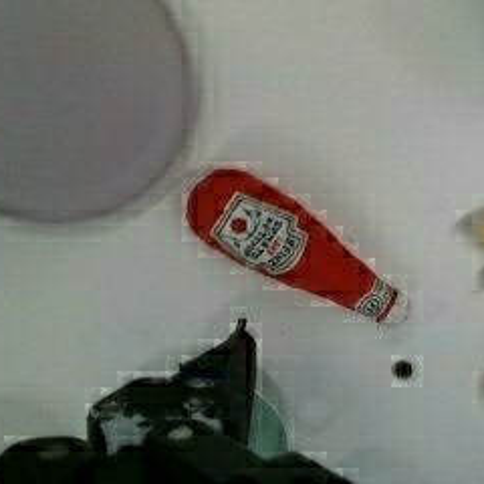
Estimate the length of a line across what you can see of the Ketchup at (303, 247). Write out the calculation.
Real size ≈ 5.8 cm
Endpoints: (283, 281), (319, 222)
Apparent size = √((319 - 283)² + (281 - 222)²) = 69 px
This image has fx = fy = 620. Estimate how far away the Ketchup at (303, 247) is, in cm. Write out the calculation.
Distance from the camera = focal length · real size / apparent size = 620 · 5.8 / 69 = 52.1 cm
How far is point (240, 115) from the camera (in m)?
0.55
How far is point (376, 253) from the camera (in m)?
0.55
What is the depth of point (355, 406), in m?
0.55
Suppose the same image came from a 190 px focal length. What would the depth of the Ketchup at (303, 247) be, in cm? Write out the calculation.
Distance from the camera = focal length · real size / apparent size = 190 · 5.8 / 69 = 16.0 cm
